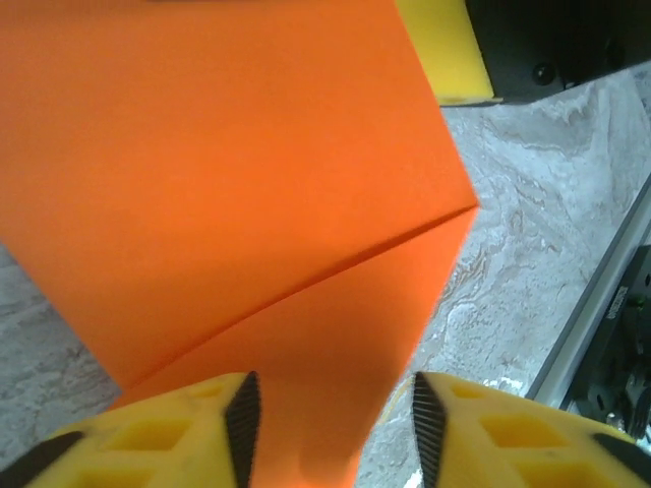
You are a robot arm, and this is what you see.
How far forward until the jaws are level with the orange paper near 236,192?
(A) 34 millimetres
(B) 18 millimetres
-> B
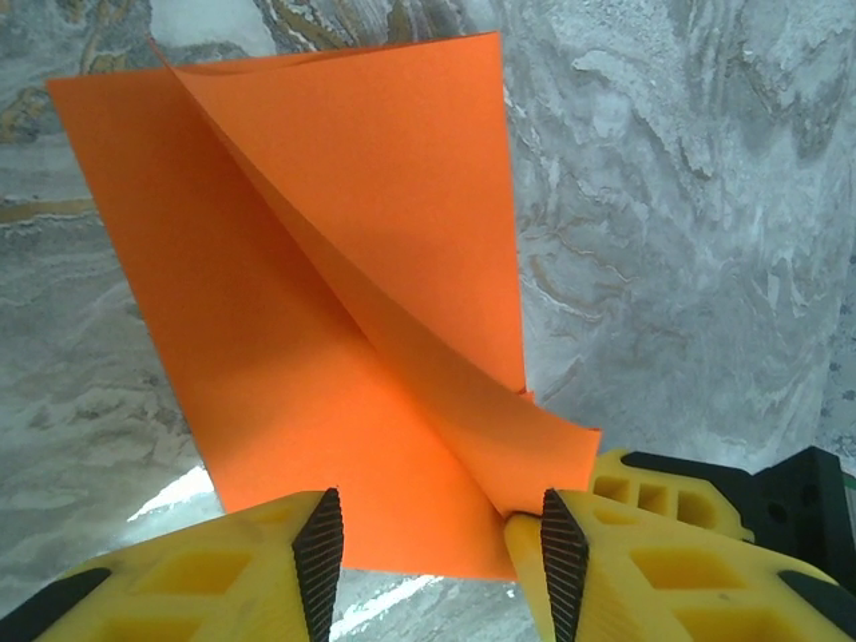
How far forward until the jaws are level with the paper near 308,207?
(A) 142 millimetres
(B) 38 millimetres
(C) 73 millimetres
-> B
